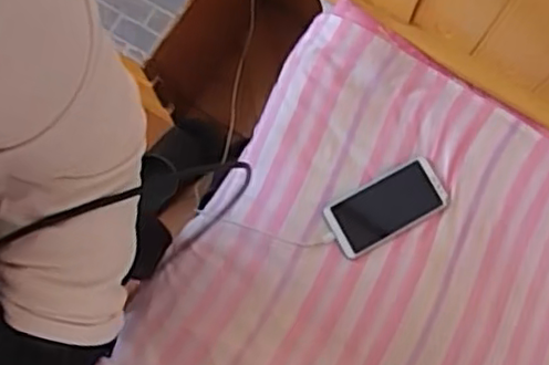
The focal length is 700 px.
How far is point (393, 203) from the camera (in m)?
0.90
